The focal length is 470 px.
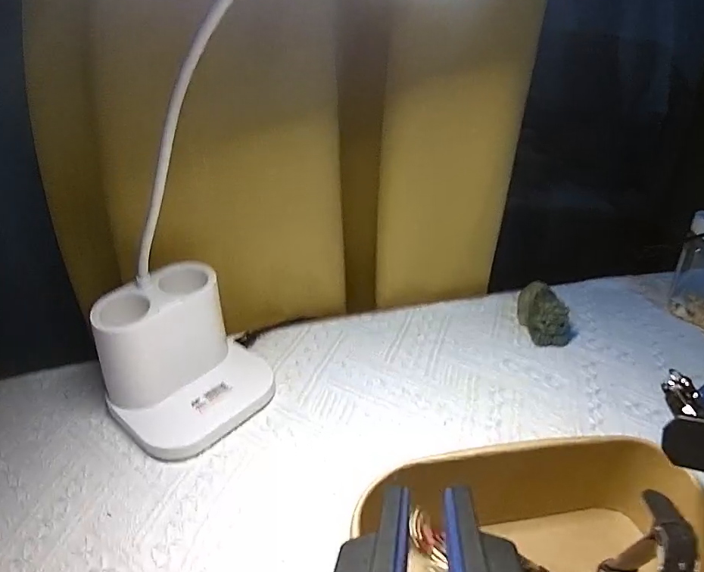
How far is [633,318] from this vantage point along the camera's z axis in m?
0.40

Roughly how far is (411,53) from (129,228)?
0.731 feet

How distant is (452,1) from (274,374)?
0.28 meters

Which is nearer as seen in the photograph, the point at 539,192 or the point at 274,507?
the point at 274,507

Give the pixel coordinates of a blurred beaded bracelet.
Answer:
(427, 544)

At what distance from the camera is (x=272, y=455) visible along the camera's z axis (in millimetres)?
254

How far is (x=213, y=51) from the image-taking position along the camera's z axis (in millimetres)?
261

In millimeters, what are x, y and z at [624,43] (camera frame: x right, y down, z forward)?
(344, -355, 495)

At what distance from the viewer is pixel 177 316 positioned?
27.1 centimetres

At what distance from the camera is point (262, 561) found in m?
0.19

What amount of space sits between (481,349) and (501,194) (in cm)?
12.8

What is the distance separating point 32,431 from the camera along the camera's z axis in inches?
10.21

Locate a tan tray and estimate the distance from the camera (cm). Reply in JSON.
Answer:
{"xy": [541, 460], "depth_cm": 18.9}

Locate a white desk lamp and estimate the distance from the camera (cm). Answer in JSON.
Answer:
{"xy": [176, 362], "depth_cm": 27.8}

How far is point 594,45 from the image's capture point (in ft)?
1.60

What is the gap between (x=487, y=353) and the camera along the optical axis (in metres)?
0.34

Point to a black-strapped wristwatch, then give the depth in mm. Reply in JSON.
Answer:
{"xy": [668, 552], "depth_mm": 113}

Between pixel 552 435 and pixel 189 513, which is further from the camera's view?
pixel 552 435

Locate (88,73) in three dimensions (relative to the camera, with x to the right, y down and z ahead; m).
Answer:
(-0.172, -0.145, 0.244)

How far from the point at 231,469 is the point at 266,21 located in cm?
27.4
